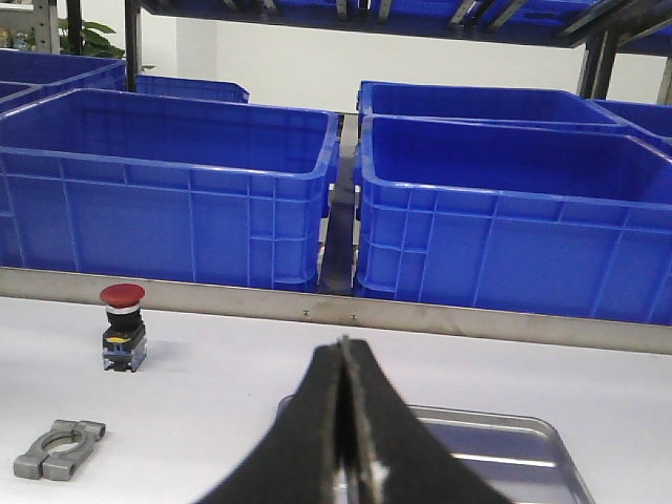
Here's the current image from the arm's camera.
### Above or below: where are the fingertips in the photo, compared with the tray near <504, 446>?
In the photo, the fingertips are above the tray near <504, 446>.

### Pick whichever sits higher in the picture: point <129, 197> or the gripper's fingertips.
Point <129, 197> is higher in the picture.

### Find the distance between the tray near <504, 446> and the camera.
The tray near <504, 446> is at a depth of 16.7 in.

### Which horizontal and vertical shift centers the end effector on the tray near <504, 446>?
Relative to where the gripper currently aims, the tray near <504, 446> lies 5.3 in to the right and 9.2 in down.

